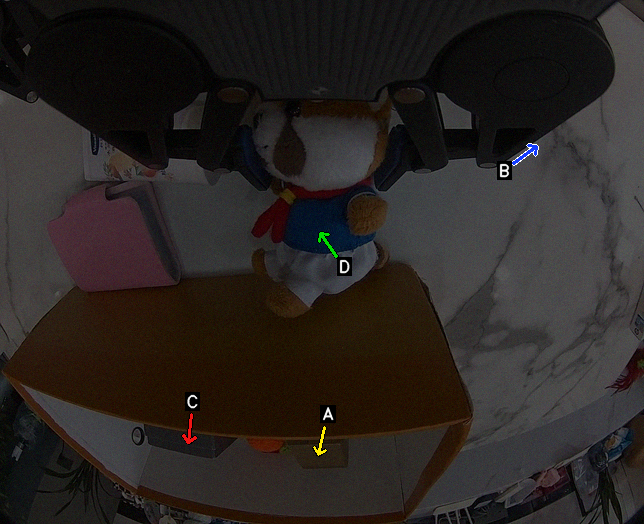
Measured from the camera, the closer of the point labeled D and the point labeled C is the point labeled D.
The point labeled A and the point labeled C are 4.4 inches apart.
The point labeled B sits 6.0 inches from the camera.
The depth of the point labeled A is 8.3 inches.
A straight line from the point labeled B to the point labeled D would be 6.2 inches long.
